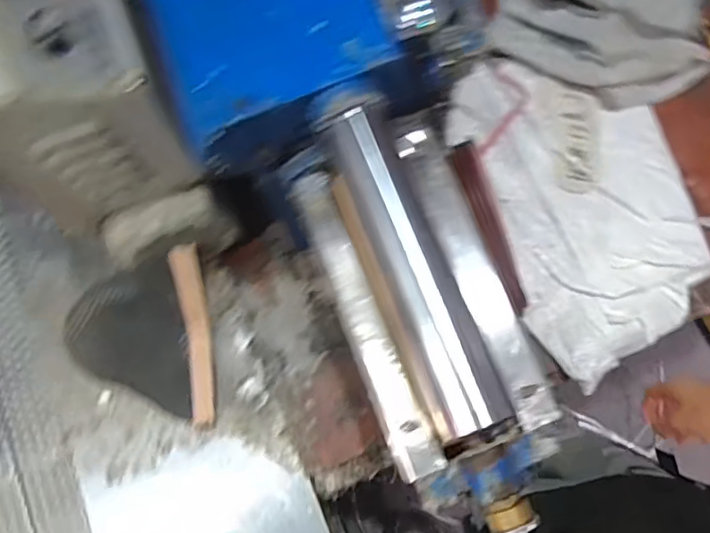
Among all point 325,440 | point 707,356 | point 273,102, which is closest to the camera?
point 273,102

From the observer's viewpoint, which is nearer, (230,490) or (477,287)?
(477,287)

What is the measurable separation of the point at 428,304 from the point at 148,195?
0.35 meters

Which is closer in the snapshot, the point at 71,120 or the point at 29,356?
the point at 71,120

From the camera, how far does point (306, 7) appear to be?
475mm

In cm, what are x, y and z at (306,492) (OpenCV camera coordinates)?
(-5.6, 26.6, 70.0)

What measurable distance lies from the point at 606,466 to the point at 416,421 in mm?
327

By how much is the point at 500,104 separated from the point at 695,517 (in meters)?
0.56

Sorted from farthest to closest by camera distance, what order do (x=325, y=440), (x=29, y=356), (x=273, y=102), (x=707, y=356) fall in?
(x=707, y=356), (x=29, y=356), (x=325, y=440), (x=273, y=102)

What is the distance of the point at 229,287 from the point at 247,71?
359 millimetres

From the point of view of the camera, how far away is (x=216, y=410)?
0.73 m

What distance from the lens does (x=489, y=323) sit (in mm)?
468

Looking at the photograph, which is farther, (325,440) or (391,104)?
(325,440)

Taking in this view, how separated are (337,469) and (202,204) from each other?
33.8 centimetres

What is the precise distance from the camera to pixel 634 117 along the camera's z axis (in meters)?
0.79

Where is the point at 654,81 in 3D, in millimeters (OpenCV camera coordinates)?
(408, -252, 799)

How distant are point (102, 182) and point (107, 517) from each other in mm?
389

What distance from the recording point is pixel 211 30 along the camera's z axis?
0.48 m

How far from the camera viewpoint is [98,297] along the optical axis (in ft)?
2.44

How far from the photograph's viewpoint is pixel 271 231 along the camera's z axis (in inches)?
28.96

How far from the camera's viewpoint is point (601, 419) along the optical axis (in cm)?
144.4

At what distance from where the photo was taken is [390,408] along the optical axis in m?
0.47

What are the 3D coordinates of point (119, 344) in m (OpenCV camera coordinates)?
(-0.288, 0.097, 0.755)
